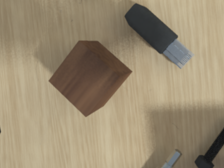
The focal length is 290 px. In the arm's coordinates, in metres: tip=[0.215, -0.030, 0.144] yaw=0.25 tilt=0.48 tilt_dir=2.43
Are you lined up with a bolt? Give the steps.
Bolt: at (216, 147)
Where the gripper would land: (176, 79)
Error right in the picture: about 0.024 m
Error up in the picture: about -0.040 m
Picture right, in the arm's axes = (cos(yaw), sin(yaw)) = (cos(0.25), sin(0.25)) = (0.969, 0.247)
Picture up, in the arm's axes = (-sin(yaw), cos(yaw)) = (-0.247, 0.969)
Move = error right * picture right + error up * picture up = 0.024 * (0.969, 0.247) + (-0.040) * (-0.247, 0.969) = (0.033, -0.033) m
Goal = tip + move = (0.215, -0.030) + (0.033, -0.033) = (0.248, -0.063) m
Length of the move = sqrt(0.033^2 + (-0.033)^2) = 0.047 m
Lined up (within 0.02 m)? 0.047 >= 0.02, so no
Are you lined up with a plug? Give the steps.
Plug: at (158, 34)
Where the gripper would land: (176, 79)
Error right in the picture: about -0.010 m
Error up in the picture: about 0.028 m
Picture right, in the arm's axes = (cos(yaw), sin(yaw)) = (cos(0.25), sin(0.25)) = (0.969, 0.247)
Picture up, in the arm's axes = (-sin(yaw), cos(yaw)) = (-0.247, 0.969)
Move = error right * picture right + error up * picture up = -0.010 * (0.969, 0.247) + 0.028 * (-0.247, 0.969) = (-0.017, 0.025) m
Goal = tip + move = (0.215, -0.030) + (-0.017, 0.025) = (0.198, -0.005) m
Length of the move = sqrt((-0.017)^2 + 0.025^2) = 0.030 m
Lined up (within 0.02 m)? 0.030 >= 0.02, so no
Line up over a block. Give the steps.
Block: at (89, 76)
Where the gripper would land: (176, 79)
Error right in the picture: about -0.047 m
Error up in the picture: about 0.005 m
Picture right, in the arm's axes = (cos(yaw), sin(yaw)) = (cos(0.25), sin(0.25)) = (0.969, 0.247)
Picture up, in the arm's axes = (-sin(yaw), cos(yaw)) = (-0.247, 0.969)
Move = error right * picture right + error up * picture up = -0.047 * (0.969, 0.247) + 0.005 * (-0.247, 0.969) = (-0.047, -0.007) m
Goal = tip + move = (0.215, -0.030) + (-0.047, -0.007) = (0.168, -0.037) m
Length of the move = sqrt((-0.047)^2 + (-0.007)^2) = 0.048 m
Lined up to begin with (within 0.02 m)? 0.048 >= 0.02, so no
